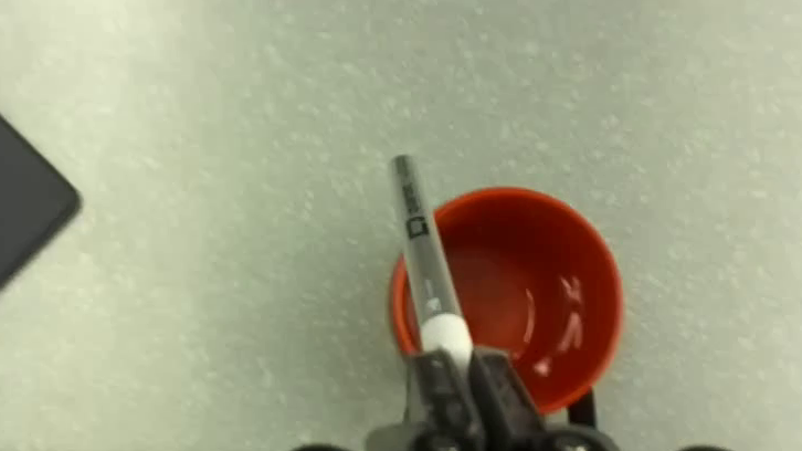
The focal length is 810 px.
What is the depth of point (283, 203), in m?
0.401
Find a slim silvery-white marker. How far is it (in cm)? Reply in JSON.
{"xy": [444, 335], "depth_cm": 17.5}
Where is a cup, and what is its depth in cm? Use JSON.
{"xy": [533, 265], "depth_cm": 36.5}
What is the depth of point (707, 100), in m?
0.401
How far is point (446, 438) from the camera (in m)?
0.130
